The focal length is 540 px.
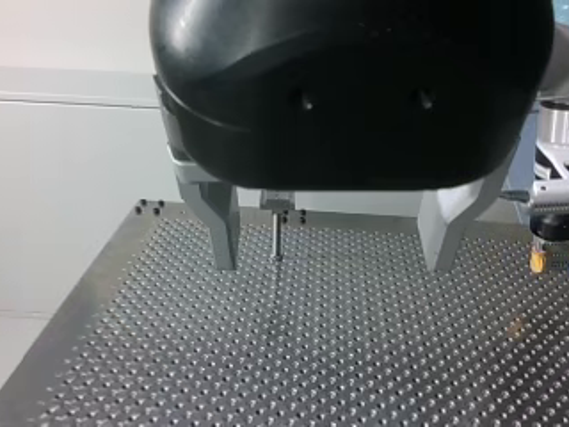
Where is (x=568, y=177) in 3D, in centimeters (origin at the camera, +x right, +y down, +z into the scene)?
(29.5, -3.8, 56.2)

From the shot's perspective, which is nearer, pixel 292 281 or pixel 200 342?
pixel 200 342

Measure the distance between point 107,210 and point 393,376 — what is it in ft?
3.566

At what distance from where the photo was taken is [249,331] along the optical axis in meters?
0.633

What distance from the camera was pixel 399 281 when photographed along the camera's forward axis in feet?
2.413

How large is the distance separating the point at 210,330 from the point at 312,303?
0.135 meters

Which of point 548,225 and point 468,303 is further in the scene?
point 468,303

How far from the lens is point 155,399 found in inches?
21.20

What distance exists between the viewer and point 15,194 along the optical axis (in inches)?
58.07

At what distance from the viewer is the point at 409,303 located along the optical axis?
0.692 metres

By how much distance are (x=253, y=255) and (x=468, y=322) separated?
308 mm

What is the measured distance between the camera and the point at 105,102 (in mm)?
1318

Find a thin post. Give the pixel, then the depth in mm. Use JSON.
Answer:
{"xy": [276, 235], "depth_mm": 762}

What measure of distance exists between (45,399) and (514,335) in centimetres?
52.5

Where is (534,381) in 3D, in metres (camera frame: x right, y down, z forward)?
(0.268, 0.180, 0.573)

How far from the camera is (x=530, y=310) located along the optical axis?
27.01 inches

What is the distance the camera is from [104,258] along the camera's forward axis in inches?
30.16

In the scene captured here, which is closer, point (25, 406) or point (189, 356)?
point (25, 406)
